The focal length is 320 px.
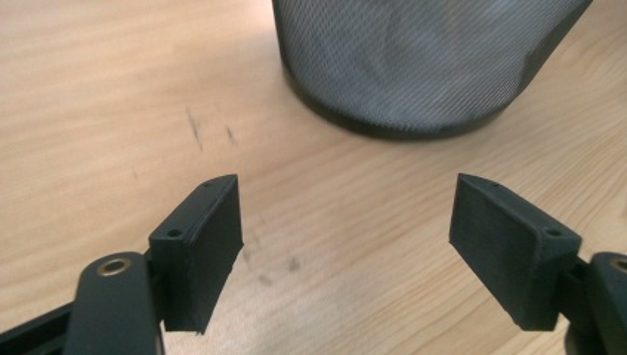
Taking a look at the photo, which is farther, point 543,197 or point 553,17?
point 543,197

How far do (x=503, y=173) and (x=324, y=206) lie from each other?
0.12 m

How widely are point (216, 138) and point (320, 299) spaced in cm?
12.4

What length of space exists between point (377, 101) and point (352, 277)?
0.347 ft

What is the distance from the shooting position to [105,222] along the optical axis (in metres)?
0.18

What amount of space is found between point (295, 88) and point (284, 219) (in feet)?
0.36

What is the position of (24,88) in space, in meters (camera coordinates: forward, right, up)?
(0.236, -0.215, 0.067)

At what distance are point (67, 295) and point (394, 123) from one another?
0.20m

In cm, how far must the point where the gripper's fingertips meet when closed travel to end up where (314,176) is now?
8.6

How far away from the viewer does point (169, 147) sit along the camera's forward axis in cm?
20.9

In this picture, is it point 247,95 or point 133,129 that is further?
point 247,95

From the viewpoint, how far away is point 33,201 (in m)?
0.18

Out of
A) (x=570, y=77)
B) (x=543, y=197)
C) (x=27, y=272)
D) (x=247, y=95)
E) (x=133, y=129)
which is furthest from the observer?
(x=570, y=77)

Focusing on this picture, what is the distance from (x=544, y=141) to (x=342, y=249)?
6.54 inches

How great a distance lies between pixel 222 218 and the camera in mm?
85

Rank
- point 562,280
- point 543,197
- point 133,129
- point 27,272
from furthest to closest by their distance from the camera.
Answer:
point 133,129 → point 543,197 → point 27,272 → point 562,280

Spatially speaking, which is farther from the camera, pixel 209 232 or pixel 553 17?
pixel 553 17

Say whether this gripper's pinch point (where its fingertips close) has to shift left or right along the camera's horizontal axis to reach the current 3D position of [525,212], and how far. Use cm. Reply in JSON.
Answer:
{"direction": "right", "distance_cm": 4.1}

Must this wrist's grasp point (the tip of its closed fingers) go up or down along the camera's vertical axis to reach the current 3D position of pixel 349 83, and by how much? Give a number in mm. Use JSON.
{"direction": "up", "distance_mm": 65}

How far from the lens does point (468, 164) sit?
0.21 meters

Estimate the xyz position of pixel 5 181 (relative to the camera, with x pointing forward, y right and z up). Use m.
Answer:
(0.189, -0.183, -0.002)

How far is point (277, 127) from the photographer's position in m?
0.22

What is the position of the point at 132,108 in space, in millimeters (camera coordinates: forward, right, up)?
(228, -130, 49)

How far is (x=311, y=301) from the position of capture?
6.16 inches

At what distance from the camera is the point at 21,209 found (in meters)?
0.18

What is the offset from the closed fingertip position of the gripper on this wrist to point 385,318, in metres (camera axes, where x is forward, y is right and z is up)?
(0.039, 0.024, -0.060)

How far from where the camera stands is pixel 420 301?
15.8 cm
